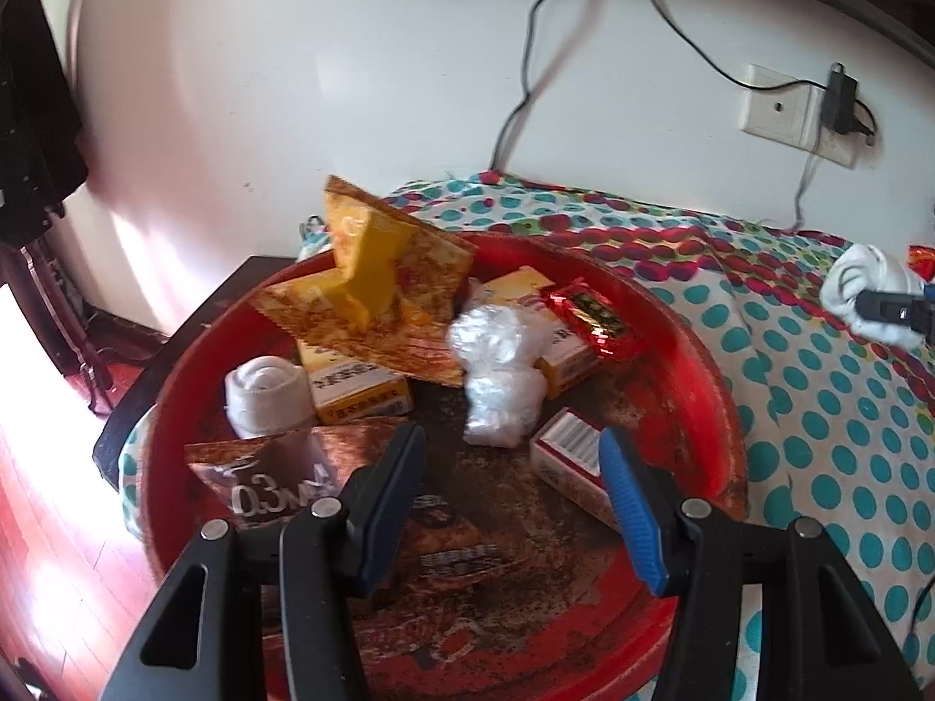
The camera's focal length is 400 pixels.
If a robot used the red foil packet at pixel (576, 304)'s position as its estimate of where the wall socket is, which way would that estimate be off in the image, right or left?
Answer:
Left
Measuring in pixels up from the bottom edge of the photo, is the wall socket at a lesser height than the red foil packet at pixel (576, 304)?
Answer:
No
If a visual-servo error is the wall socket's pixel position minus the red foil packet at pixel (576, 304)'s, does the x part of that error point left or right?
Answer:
Right
